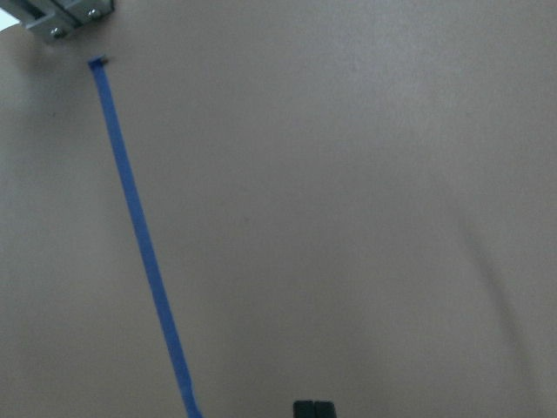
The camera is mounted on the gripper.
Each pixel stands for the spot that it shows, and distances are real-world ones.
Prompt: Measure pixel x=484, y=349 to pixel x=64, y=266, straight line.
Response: Around 27.8 cm

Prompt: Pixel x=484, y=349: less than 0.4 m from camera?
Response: Yes

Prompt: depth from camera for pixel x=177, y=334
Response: Around 26.3 cm

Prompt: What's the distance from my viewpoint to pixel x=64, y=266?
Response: Around 28.7 cm

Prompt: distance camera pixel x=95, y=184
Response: Around 29.0 cm

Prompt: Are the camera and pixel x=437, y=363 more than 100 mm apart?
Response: Yes

